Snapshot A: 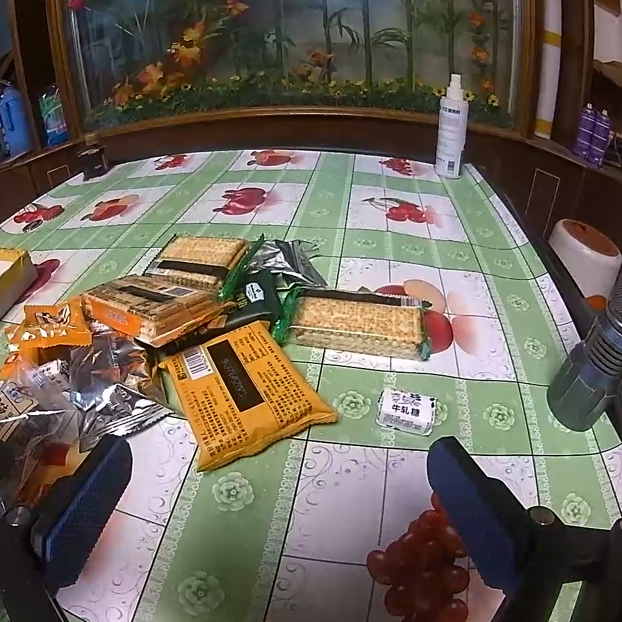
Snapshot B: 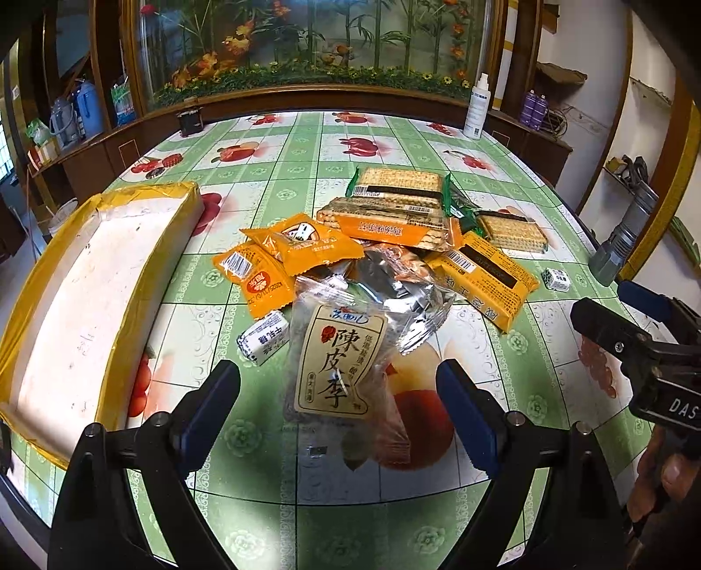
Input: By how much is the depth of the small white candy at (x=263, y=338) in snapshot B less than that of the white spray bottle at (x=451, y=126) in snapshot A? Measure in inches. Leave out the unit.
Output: 11
